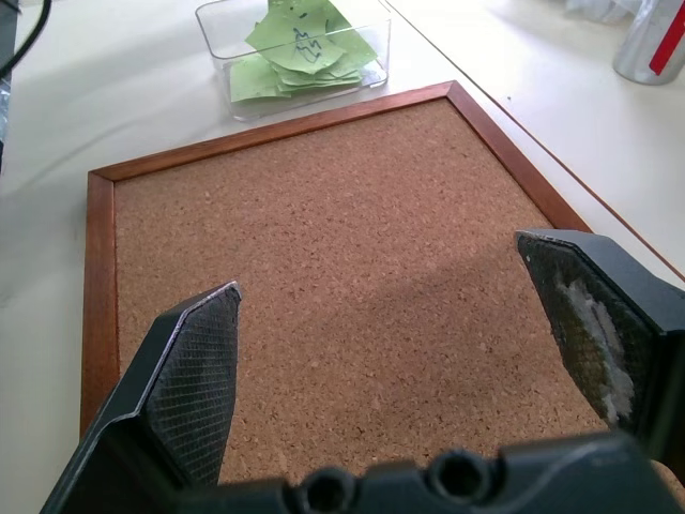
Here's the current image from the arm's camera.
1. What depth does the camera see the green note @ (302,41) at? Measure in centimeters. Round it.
34
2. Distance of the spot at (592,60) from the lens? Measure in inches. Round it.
15
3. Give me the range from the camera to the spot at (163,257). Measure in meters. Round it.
0.25
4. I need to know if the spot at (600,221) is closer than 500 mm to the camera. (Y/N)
Y
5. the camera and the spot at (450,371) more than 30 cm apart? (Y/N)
N
